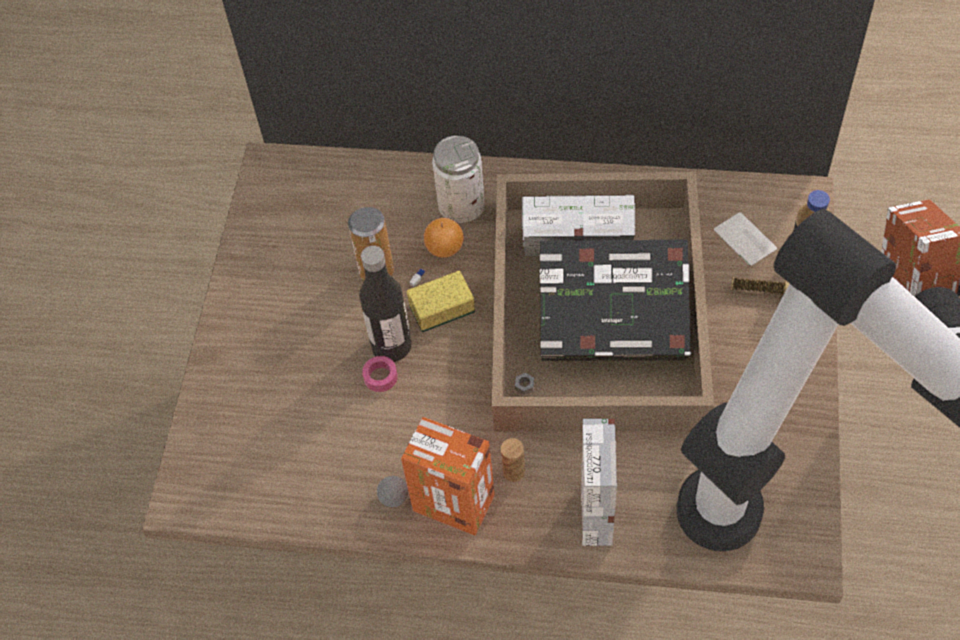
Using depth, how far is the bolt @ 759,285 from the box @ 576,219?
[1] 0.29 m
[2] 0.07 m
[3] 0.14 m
1
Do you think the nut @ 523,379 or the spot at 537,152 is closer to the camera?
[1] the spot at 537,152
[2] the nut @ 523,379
2
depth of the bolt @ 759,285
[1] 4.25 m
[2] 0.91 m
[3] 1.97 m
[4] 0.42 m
3
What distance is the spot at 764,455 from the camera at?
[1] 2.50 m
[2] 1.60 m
2
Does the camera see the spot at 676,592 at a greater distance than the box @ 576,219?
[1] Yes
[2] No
1
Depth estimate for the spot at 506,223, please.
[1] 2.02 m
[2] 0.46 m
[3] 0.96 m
1
